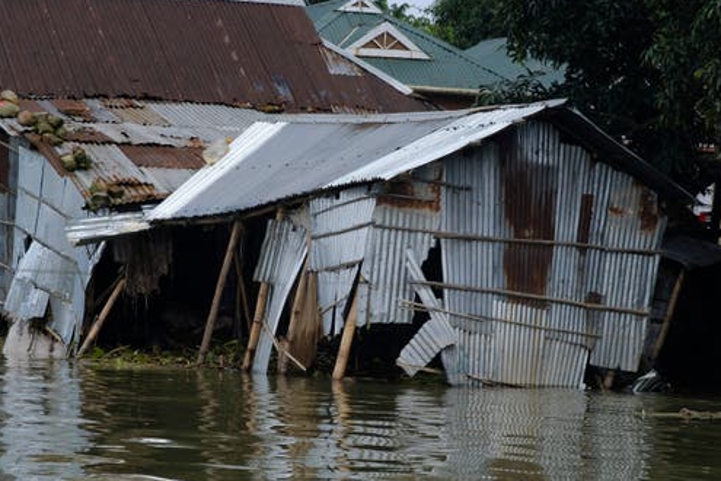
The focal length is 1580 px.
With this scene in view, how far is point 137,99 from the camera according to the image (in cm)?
2666

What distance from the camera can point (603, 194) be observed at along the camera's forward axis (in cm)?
1964

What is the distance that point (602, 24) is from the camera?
21.7m

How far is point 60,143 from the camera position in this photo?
2297 centimetres

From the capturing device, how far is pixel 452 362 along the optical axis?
1848 cm

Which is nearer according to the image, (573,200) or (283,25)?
(573,200)

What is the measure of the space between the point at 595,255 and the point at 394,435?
8238 mm

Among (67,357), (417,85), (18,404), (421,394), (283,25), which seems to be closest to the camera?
(18,404)

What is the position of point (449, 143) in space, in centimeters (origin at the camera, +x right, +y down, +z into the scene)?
(102, -112, 1828)

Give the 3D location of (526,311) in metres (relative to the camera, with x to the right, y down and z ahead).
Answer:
(1.99, 0.85, 19.00)

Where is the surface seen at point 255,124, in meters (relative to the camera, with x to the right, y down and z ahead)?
(-1.60, -1.77, 24.22)

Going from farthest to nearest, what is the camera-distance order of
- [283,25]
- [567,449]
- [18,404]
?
[283,25] > [18,404] > [567,449]

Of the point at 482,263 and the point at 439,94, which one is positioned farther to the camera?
the point at 439,94

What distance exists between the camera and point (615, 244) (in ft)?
64.6

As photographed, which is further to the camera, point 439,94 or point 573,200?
point 439,94

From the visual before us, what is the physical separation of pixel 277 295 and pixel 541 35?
20.2 feet

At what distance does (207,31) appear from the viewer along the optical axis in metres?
29.0

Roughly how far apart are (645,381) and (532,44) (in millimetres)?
5865

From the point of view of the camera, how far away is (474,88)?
39.4 metres

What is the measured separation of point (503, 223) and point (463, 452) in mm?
8385

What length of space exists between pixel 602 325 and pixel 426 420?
664 cm

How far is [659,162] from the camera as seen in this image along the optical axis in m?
21.4

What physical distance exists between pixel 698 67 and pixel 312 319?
5.36 meters
